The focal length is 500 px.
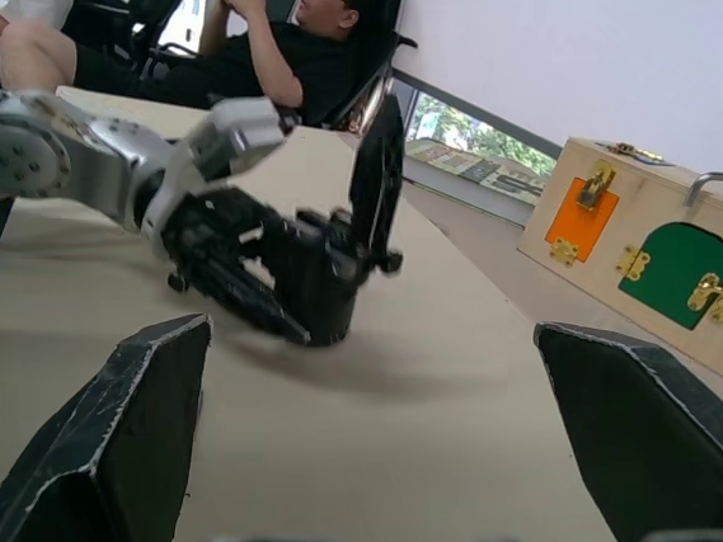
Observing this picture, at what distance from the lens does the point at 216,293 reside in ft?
0.963

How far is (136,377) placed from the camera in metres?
0.069

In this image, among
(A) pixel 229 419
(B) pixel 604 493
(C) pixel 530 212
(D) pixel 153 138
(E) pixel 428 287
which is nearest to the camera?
(B) pixel 604 493

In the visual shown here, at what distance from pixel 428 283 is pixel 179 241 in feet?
0.703

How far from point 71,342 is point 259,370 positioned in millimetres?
98

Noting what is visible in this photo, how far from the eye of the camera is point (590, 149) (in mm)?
499

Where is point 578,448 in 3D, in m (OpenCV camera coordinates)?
(0.040, 0.033, 0.092)

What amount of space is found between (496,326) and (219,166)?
9.44 inches

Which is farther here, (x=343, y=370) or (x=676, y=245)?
(x=676, y=245)

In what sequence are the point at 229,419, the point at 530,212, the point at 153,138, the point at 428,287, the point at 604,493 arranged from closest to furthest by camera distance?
the point at 604,493 → the point at 229,419 → the point at 153,138 → the point at 428,287 → the point at 530,212

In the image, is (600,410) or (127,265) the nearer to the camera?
(600,410)

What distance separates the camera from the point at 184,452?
87 mm

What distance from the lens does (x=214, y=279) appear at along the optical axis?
291 mm

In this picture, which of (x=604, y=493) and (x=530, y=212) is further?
(x=530, y=212)

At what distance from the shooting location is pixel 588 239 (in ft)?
1.647

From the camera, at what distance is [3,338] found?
242mm

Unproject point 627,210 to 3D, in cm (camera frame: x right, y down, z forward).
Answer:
(24.9, -5.7, 47.4)

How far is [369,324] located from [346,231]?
0.283 feet

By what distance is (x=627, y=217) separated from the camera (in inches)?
18.68

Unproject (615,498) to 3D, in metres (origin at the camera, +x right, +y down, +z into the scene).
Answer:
(0.041, 0.037, 0.081)

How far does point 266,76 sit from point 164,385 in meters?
1.320

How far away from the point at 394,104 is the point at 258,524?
0.195 m

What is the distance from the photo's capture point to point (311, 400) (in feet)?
0.868
